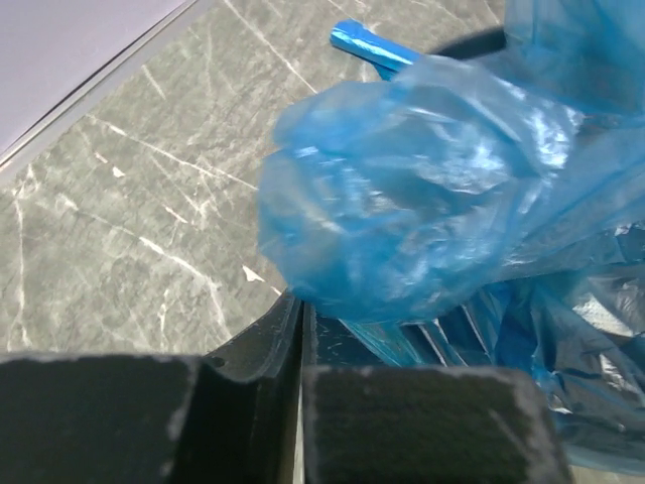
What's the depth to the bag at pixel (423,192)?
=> That's 127 millimetres.
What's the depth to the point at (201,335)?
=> That's 378 millimetres.
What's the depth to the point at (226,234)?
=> That's 413 millimetres.
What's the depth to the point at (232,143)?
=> That's 452 millimetres.
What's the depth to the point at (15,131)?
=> That's 457 millimetres.
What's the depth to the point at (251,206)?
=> That's 425 millimetres.
